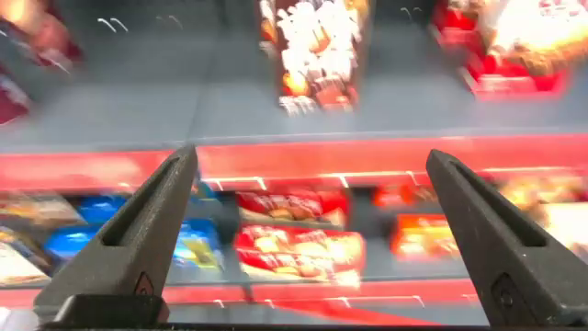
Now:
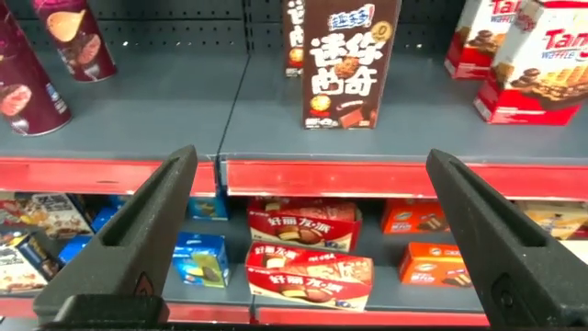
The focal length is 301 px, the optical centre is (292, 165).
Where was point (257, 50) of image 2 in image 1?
[231, 22]
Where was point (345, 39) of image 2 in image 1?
[314, 9]
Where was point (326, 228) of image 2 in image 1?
[314, 204]
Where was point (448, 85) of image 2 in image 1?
[433, 52]
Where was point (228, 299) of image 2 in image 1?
[221, 278]
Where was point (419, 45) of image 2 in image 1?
[403, 9]
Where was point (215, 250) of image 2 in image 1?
[205, 234]
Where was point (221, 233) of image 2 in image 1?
[209, 215]
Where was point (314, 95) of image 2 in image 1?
[286, 71]
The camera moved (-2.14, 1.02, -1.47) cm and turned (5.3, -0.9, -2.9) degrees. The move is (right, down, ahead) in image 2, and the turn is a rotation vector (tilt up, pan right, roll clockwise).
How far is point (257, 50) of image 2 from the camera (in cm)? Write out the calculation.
In image 1: (231, 22)
Lens distortion: small
Without the rotation = (231, 22) rotated by (-5.3, 0.9, 2.9) degrees = (244, 52)
Shift in x = 244 − 257 = -13 px
Pixels from centre = 244 − 292 = -48 px
Depth = (focal length × move right − pixels from centre × move ahead) ÷ shift = (301 × (-2.14) − (-48) × (-1.47)) ÷ (-13) = (-644.14 − 70.56) ÷ (-13) = -714.7 ÷ (-13) = 55.0 cm
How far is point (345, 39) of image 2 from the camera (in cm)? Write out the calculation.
In image 1: (314, 9)
Lens distortion: small
Without the rotation = (314, 9) rotated by (-5.3, 0.9, 2.9) degrees = (325, 44)
Shift in x = 325 − 345 = -20 px
Pixels from centre = 325 − 292 = 33 px
Depth = (focal length × move right − pixels from centre × move ahead) ÷ shift = (301 × (-2.14) − 33 × (-1.47)) ÷ (-20) = (-644.14 − (-48.51)) ÷ (-20) = -595.63 ÷ (-20) = 29.8 cm
